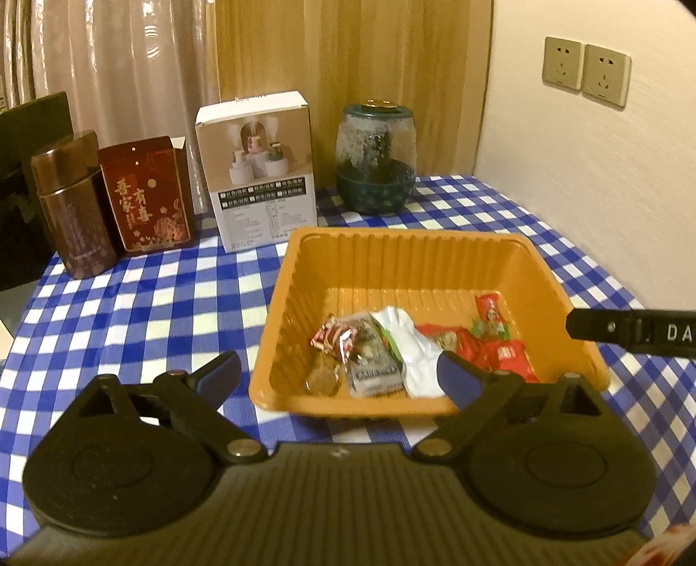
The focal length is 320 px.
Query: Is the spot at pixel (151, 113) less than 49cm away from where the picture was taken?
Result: no
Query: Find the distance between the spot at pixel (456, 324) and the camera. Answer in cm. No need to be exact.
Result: I'd estimate 33cm.
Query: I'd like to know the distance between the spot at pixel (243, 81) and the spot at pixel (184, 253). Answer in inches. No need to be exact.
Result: Best guess: 11in.
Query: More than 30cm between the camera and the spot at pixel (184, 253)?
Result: yes
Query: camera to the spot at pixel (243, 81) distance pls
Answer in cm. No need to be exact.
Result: Its depth is about 41cm.
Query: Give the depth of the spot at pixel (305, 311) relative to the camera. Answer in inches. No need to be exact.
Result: Roughly 12in.
